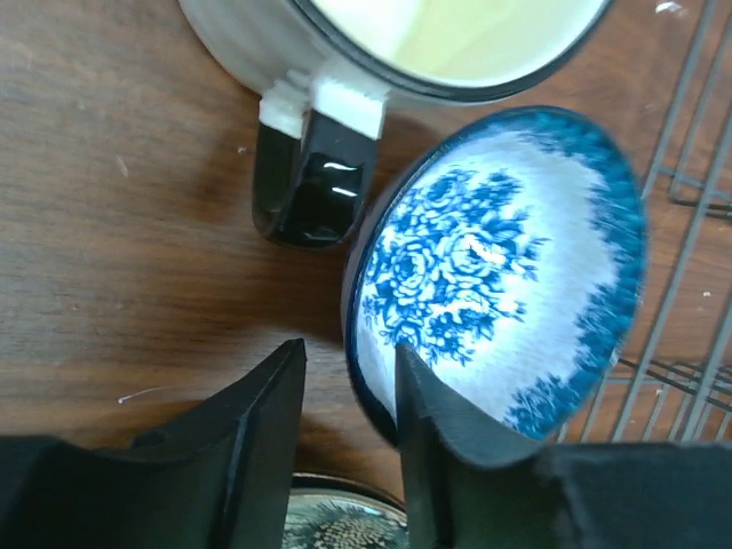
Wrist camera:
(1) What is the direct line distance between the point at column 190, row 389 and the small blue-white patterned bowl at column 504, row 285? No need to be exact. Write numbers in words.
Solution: Twelve centimetres
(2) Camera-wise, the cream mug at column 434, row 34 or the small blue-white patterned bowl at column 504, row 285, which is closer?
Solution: The cream mug
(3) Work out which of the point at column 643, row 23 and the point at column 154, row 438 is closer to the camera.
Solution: The point at column 154, row 438
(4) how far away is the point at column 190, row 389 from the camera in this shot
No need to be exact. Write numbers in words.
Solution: Sixteen centimetres
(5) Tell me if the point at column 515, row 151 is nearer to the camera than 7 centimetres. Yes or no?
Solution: No
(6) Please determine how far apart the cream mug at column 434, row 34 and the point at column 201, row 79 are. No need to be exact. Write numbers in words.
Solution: Seven centimetres
